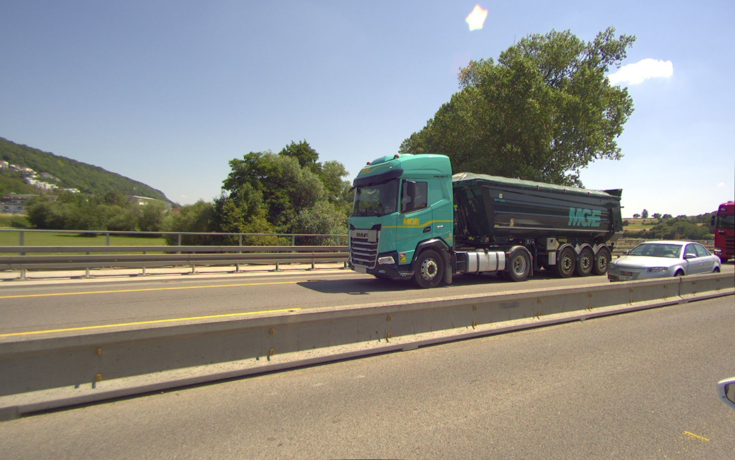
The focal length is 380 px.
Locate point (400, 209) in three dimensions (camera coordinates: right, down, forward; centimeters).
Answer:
(80, -58, 996)

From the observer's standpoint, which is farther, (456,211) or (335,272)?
(335,272)

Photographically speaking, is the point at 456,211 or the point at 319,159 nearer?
the point at 456,211

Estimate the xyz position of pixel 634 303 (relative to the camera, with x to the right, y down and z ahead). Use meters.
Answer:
(5.49, 1.42, 7.84)

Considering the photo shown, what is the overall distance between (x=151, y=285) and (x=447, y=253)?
7888 mm

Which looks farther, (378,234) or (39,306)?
(378,234)

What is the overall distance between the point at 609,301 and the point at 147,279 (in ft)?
37.0

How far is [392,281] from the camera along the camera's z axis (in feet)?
36.5

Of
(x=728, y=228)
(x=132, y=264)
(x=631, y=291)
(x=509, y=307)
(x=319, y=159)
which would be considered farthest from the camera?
(x=319, y=159)

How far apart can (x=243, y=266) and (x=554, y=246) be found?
1118cm

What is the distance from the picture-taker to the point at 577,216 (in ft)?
46.6

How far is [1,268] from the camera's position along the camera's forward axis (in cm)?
1044

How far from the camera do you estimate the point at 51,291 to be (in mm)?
8243

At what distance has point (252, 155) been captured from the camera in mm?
50173

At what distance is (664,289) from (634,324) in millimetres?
3338

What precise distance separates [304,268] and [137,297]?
5947 mm

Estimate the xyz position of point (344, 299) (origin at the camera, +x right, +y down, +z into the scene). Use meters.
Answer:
(-0.56, 1.37, 8.10)

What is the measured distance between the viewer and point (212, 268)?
12157mm

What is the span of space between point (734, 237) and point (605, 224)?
660 inches

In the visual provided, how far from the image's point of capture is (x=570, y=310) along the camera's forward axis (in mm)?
6771

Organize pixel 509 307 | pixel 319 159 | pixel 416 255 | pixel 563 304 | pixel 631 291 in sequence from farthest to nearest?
pixel 319 159 > pixel 416 255 > pixel 631 291 > pixel 563 304 > pixel 509 307

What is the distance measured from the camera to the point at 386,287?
9.79 m

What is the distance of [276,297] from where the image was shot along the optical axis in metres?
8.00
